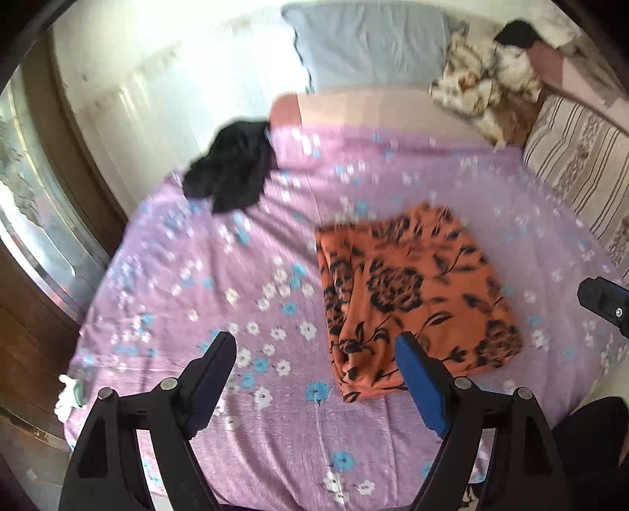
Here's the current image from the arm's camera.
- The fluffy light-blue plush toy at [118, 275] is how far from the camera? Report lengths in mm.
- I can't see the fluffy light-blue plush toy here.
- How do pixel [239, 92] and the crumpled black garment at [232, 169] compare, which is closer to the camera?
- the crumpled black garment at [232, 169]
- I want to know how far the purple flowered bedsheet at [243, 299] is from the camera. Report lengths in mm.
- 358 millimeters
